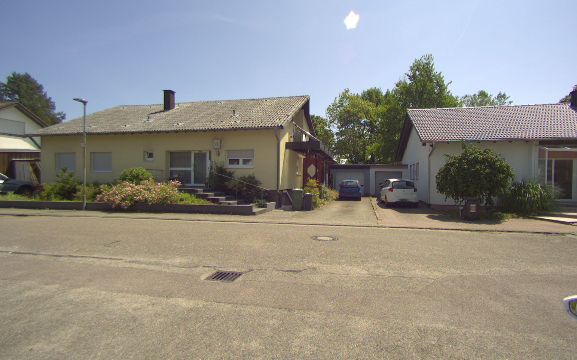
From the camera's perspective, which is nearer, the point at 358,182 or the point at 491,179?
the point at 491,179

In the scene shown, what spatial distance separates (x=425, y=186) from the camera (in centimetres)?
1707

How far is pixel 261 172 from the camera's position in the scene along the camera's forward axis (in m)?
15.9

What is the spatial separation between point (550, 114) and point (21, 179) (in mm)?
31866

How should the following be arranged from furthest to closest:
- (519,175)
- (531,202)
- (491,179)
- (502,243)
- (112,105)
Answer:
(112,105) → (519,175) → (531,202) → (491,179) → (502,243)

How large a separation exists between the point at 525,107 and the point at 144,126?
22.9m

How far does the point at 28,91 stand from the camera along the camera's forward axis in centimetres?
4595

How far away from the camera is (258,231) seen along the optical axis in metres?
8.49

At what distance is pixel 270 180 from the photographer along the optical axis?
1581 centimetres

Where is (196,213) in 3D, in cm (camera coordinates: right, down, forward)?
(-382, 123, 1205)

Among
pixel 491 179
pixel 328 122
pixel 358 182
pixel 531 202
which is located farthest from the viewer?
pixel 328 122

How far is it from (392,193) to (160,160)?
13414 mm

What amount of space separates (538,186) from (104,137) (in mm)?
23250

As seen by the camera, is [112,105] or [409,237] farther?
[112,105]

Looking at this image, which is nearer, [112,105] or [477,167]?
[477,167]

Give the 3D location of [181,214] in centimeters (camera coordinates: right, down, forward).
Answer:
(-430, 123, 1160)

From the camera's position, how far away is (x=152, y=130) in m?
17.4

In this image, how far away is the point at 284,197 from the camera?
688 inches

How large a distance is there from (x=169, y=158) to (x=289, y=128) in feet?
24.4

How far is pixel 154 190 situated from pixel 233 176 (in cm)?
394

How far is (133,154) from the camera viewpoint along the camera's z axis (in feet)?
58.3

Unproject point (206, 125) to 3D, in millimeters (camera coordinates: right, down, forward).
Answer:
(-4529, -2909, 15865)

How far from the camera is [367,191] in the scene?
85.0ft
